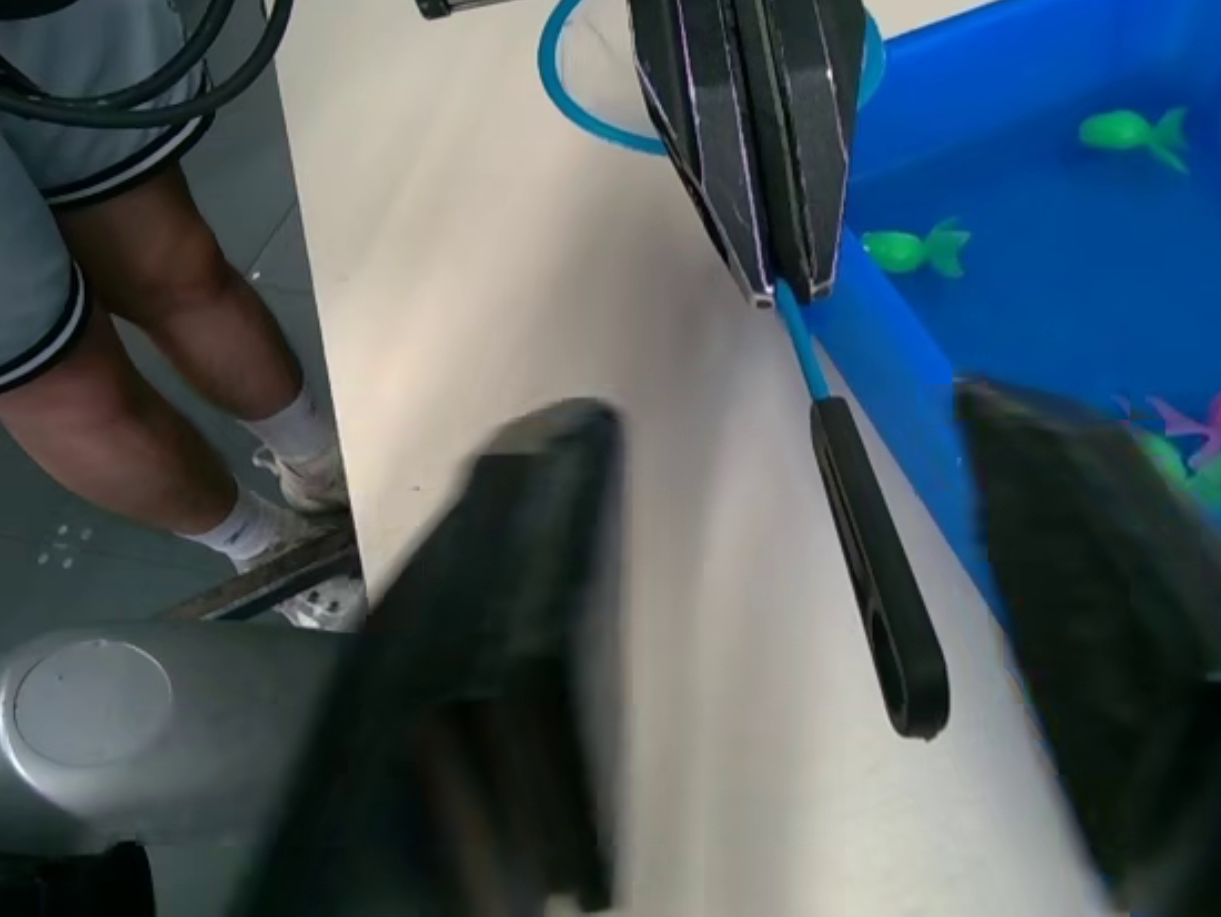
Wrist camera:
(1) Along its longest axis, how long is the handle? A rough figure will do. Don't use digits.
Solution: Four centimetres
(2) Could you tell me how far apart the handle at (x=909, y=656) and the green fish at (x=1119, y=129) really are? A rough figure will do. Don't use digits.
Solution: Twenty-nine centimetres
